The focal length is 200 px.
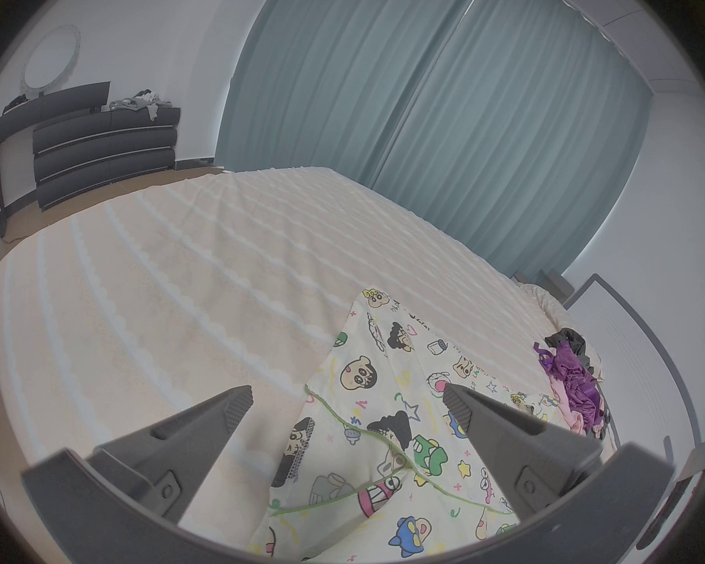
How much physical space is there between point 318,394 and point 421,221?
1.06m

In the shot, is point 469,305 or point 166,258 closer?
point 166,258

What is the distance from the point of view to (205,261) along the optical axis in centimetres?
25.3

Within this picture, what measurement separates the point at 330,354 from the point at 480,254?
1.55 metres

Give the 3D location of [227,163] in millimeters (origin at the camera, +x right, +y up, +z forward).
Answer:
(-1188, 1147, 1602)

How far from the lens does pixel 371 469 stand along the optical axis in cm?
14.5

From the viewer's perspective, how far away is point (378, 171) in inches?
52.57

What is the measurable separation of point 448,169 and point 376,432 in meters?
1.50

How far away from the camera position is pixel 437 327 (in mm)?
371

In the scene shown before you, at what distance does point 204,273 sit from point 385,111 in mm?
1493

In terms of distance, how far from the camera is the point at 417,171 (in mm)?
1263

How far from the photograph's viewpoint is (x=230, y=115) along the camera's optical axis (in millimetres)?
1352

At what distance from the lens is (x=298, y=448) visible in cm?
13.9

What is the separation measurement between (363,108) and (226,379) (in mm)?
1624

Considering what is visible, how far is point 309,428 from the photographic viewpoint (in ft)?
0.52

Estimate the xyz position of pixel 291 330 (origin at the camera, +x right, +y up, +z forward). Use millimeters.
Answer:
(-74, -58, 237)

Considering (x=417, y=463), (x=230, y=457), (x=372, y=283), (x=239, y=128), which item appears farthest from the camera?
(x=239, y=128)

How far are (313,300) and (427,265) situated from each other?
0.42 m

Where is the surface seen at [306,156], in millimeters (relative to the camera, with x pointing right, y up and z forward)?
(-347, 971, 1406)

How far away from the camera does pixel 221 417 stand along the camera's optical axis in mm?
64

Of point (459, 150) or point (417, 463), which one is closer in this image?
point (417, 463)

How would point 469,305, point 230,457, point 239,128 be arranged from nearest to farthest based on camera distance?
point 230,457 → point 469,305 → point 239,128

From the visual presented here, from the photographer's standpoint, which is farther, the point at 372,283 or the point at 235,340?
the point at 372,283
